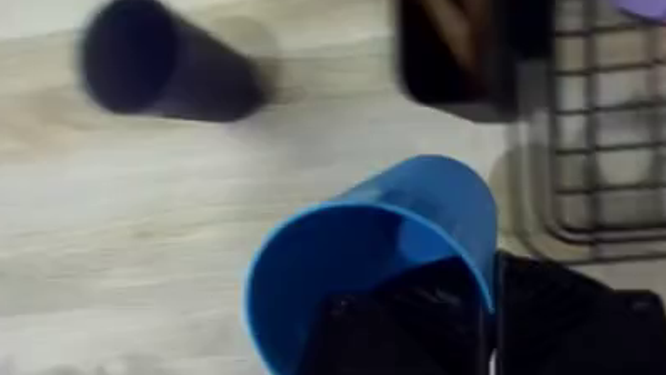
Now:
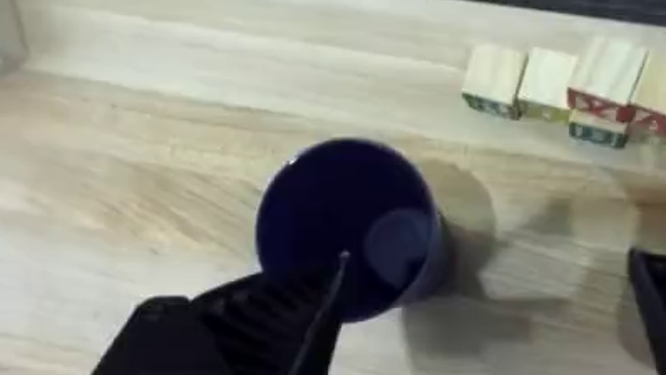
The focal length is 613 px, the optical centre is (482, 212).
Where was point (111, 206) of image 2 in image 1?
[23, 128]
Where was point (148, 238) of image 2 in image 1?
[55, 141]
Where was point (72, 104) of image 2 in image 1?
out of view
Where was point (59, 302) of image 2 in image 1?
[12, 205]
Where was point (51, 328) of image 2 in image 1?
[13, 224]
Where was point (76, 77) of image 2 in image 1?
out of view
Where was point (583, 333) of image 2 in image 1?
[358, 102]
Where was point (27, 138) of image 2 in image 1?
out of view
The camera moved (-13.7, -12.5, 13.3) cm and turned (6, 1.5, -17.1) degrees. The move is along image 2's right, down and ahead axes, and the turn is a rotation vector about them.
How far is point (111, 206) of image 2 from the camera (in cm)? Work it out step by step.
In image 1: (23, 128)
Lens distortion: small
Without the rotation = (23, 128) rotated by (-6, -1.5, 17.1) degrees = (43, 58)
Shift in y = 58 - 206 = -148 px
Pixels from centre = 58 - 212 = -154 px
Depth = (focal length * move down - pixels from centre * move ahead) / shift = (613 * (-12.5) - (-154) * 13.3) / (-148) = (-7662.5 - (-2048.2)) / (-148) = -5614.3 / (-148) = 37.9 cm
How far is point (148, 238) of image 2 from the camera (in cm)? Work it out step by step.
In image 1: (55, 141)
Lens distortion: small
Without the rotation = (55, 141) rotated by (-6, -1.5, 17.1) degrees = (69, 79)
Shift in y = 79 - 238 = -159 px
Pixels from centre = 79 - 212 = -133 px
Depth = (focal length * move down - pixels from centre * move ahead) / shift = (613 * (-12.5) - (-133) * 13.3) / (-159) = (-7662.5 - (-1768.9)) / (-159) = -5893.6 / (-159) = 37.1 cm
